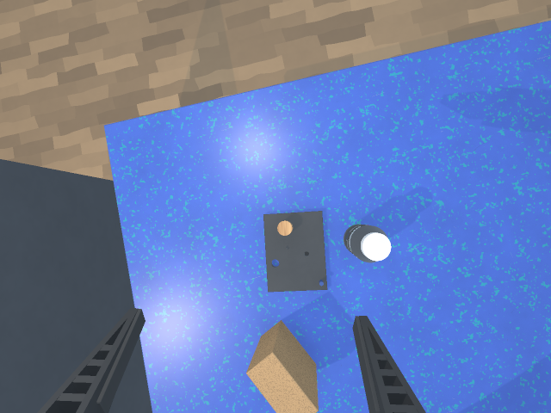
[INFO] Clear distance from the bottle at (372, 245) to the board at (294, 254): 1.1 inches
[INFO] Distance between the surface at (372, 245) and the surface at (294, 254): 5.8 inches
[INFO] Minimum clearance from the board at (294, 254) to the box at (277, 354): 1.7 inches
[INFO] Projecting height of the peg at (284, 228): 1.0 inches
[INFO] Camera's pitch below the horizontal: 84 deg
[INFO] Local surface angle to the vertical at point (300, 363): 0 deg
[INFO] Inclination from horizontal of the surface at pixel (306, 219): 0 deg
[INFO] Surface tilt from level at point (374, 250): 0 deg
